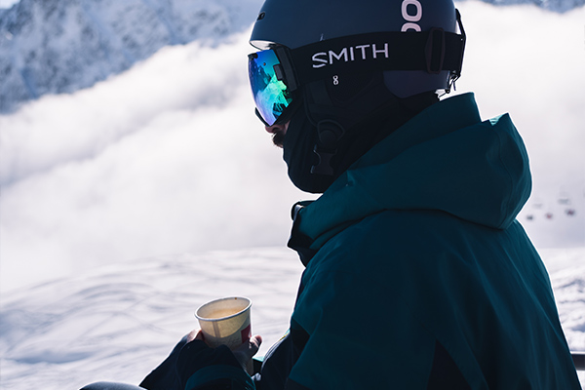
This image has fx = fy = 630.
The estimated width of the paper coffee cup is 6.9 centimetres.
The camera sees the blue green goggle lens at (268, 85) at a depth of 92.1 centimetres.
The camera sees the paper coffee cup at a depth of 84.7 centimetres.
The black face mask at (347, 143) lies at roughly 81.8 centimetres from the camera.
